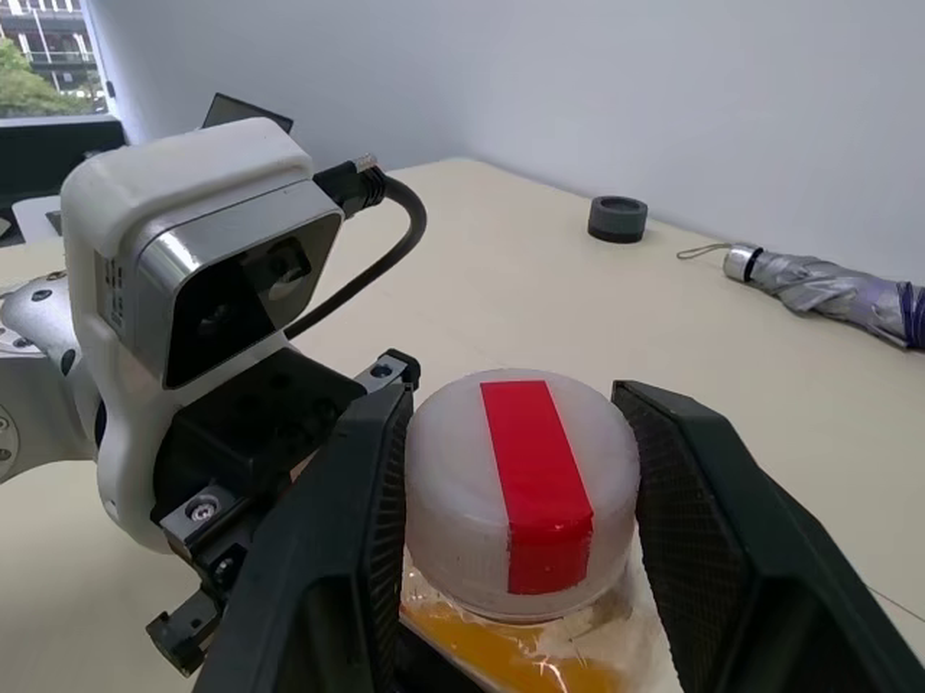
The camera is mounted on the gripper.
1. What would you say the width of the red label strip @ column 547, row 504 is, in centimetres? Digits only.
1.1
